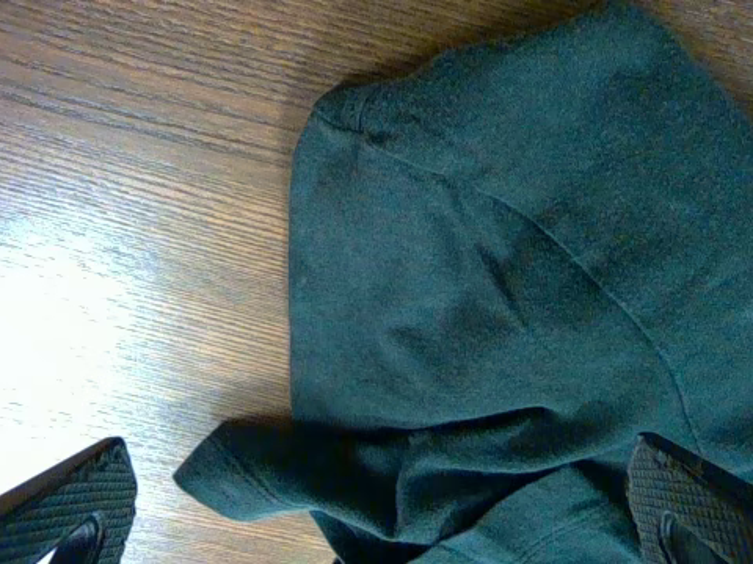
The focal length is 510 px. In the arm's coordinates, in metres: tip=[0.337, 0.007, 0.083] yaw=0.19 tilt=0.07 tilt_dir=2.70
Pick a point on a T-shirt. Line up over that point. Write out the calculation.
T-shirt: at (582, 279)
Spot straight below the gripper: (397, 275)
Offset right in the image ≈ 0.062 m
Offset up in the image ≈ 0.001 m
Image right, in the arm's axes = (cos(yaw), sin(yaw)) = (cos(0.19), sin(0.19)) = (0.982, 0.189)
Image up, in the arm's axes = (-sin(yaw), cos(yaw)) = (-0.189, 0.982)
Move = offset right × image right + offset up × image up = 0.062 × (0.982, 0.189) + 0.001 × (-0.189, 0.982) = (0.061, 0.013) m
Goal = tip + move = (0.337, 0.007) + (0.061, 0.013) = (0.398, 0.020) m
Distance to move = √(0.061² + 0.013²) = 0.062 m
Lined up to begin with (within 0.02 m)? 0.062 ≥ 0.02, so no
